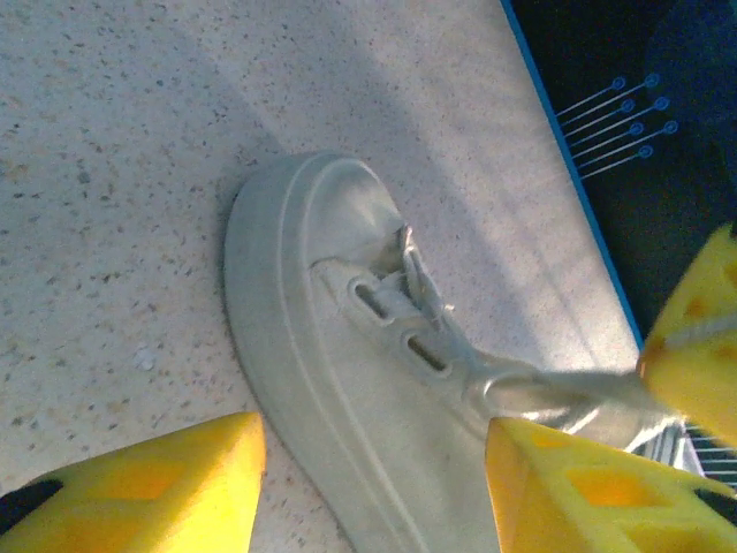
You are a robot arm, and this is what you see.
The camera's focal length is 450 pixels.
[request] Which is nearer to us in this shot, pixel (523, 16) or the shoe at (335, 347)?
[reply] The shoe at (335, 347).
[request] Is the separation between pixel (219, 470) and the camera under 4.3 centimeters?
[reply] No.
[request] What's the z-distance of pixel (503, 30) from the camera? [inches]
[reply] 24.9 inches.
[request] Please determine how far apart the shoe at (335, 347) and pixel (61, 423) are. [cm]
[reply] 9.3 centimeters.
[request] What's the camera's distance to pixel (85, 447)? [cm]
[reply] 14.3 centimeters.
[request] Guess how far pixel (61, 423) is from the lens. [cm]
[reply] 14.0 centimeters.
